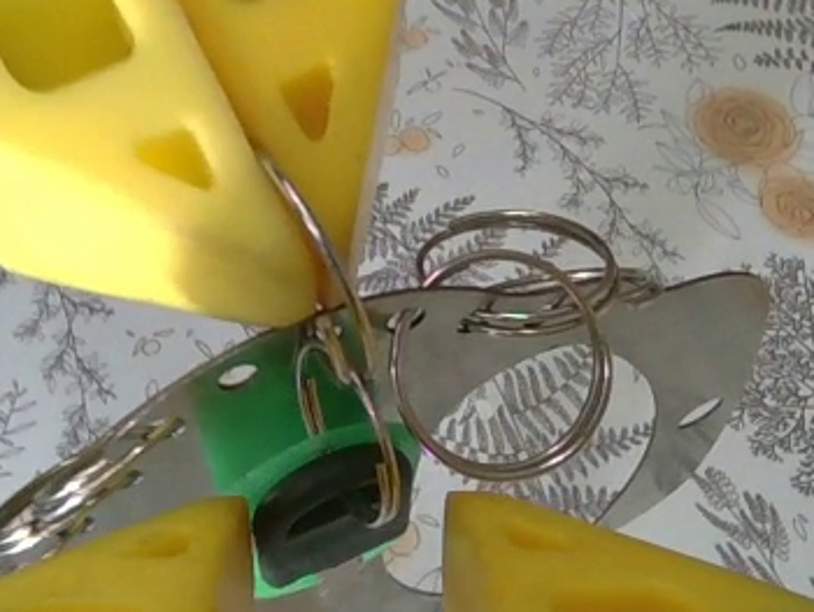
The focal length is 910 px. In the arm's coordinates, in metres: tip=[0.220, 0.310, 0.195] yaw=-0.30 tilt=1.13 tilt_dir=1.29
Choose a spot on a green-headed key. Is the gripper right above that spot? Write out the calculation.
Green-headed key: pixel (296, 480)
Going straight down, the gripper lands at: (349, 543)
Gap right in the picture ≈ -0.005 m
Gap up in the picture ≈ 0.005 m
Picture right, in the arm's axes = (cos(yaw), sin(yaw)) = (cos(-0.30), sin(-0.30)) = (0.955, -0.296)
Picture up, in the arm's axes = (-sin(yaw), cos(yaw)) = (0.296, 0.955)
Move = gap right × picture right + gap up × picture up = -0.005 × (0.955, -0.296) + 0.005 × (0.296, 0.955) = (-0.003, 0.006) m
New position = tip + move = (0.220, 0.310) + (-0.003, 0.006) = (0.217, 0.316) m
Distance to move = √((-0.003)² + 0.006²) = 0.007 m
Lined up (within 0.02 m)? 0.007 < 0.02, so yes
